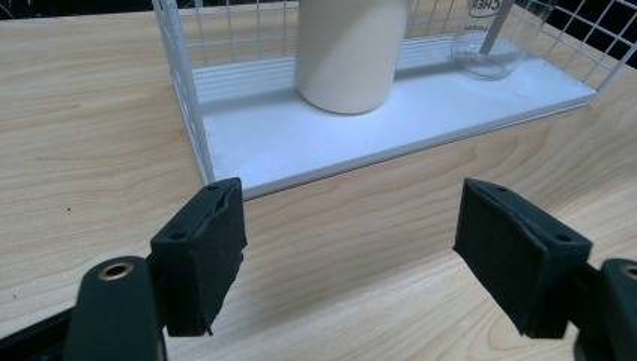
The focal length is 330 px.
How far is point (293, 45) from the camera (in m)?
0.370
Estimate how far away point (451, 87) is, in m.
0.314
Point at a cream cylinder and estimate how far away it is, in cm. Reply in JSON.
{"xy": [350, 35], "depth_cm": 22.0}
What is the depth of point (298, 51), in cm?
25.3
